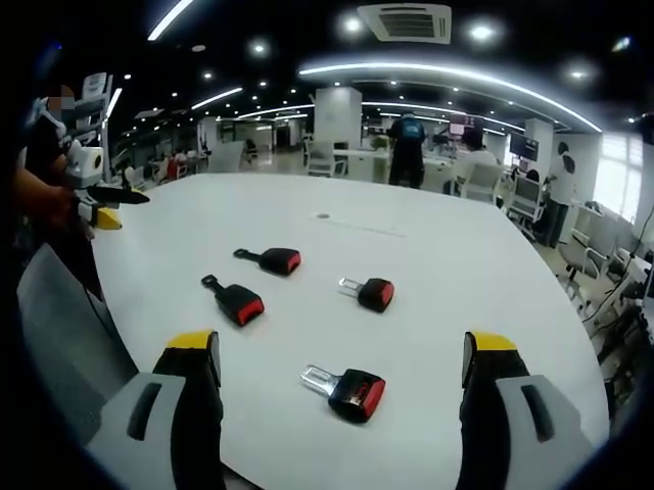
how far apart the spot at pixel column 179, row 119 and the spot at pixel column 392, row 242
Give it in centimeters. No need to be exact.
about 686 cm
What depth would a depth sensor at the camera report for the spot at pixel column 392, row 242 in centimeters? No need to be exact.
about 51 cm
Nearer to camera: the spot at pixel column 179, row 119, or the spot at pixel column 487, row 330?
the spot at pixel column 487, row 330
